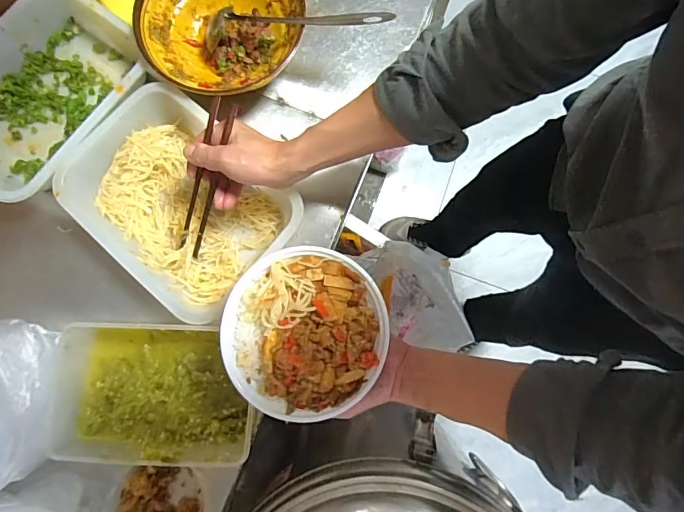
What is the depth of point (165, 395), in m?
0.49
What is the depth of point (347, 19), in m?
0.55
